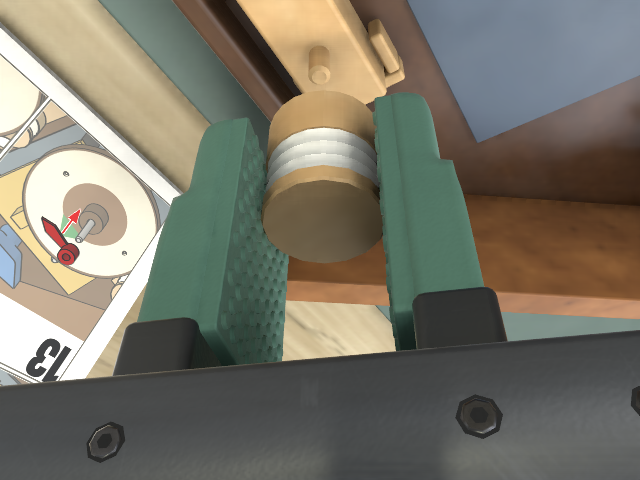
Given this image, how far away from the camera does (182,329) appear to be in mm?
83

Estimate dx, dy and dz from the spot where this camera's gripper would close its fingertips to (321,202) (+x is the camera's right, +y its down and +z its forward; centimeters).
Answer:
(-0.1, 0.8, -2.0)

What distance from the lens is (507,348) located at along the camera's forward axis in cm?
6.5

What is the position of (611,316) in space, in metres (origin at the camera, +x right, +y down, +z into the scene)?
(0.107, 0.028, 0.208)

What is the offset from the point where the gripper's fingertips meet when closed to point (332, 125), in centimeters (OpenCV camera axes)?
(0.1, -0.8, -1.4)

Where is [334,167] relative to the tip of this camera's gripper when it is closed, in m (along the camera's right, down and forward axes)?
(0.001, 0.002, -0.022)

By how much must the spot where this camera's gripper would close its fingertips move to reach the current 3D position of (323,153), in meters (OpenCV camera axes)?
(-0.001, -0.002, -0.019)

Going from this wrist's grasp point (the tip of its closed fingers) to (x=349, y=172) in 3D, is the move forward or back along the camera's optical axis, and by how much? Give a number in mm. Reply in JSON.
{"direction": "back", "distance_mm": 22}

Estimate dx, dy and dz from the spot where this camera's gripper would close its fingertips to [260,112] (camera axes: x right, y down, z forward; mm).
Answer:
(-24, -33, 83)

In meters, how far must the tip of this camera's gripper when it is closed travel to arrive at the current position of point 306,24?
0.05

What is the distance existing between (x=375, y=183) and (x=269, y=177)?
2.3 centimetres

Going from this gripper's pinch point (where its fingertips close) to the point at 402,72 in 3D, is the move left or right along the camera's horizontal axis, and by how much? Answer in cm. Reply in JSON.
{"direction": "right", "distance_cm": 2.4}

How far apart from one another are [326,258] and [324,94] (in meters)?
0.04

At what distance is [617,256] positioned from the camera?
0.21m

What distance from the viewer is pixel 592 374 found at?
61 mm

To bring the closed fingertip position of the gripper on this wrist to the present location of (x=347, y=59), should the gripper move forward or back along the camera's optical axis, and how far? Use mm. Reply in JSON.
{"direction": "forward", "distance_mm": 30}

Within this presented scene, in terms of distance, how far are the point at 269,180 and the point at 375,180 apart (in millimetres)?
22

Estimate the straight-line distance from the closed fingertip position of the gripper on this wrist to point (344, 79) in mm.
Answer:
48

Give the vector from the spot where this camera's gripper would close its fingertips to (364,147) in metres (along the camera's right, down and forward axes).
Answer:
(0.008, -0.004, -0.011)

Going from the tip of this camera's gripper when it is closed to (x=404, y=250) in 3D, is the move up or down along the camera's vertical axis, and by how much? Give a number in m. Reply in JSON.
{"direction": "down", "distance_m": 0.017}
